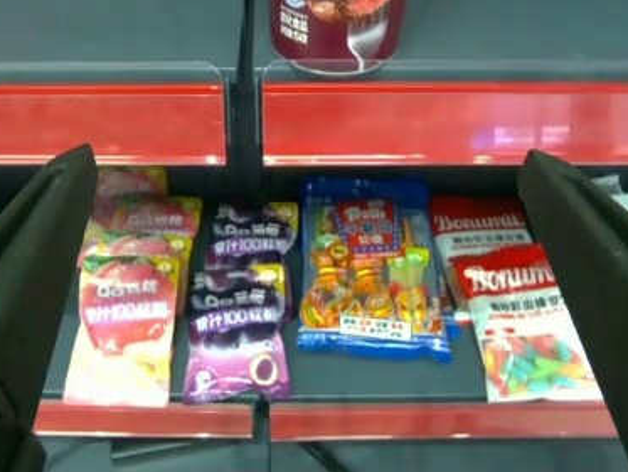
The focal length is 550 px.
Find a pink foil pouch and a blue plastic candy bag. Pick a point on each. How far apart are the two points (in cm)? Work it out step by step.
Pink foil pouch: at (117, 334), depth ≈ 57.2 cm
Blue plastic candy bag: at (367, 267), depth ≈ 61.6 cm
Offset across the image ≈ 27.6 cm
Depth offset = 61.6 - 57.2 = 4.4 cm
Straight-line distance = √(offset across the image² + depth offset²) = √(27.6² + 4.4²) = 27.9 cm
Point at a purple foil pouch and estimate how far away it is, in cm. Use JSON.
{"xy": [233, 326], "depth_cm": 58.5}
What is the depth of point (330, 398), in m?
0.556
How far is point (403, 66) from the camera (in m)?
0.251
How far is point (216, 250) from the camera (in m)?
0.645
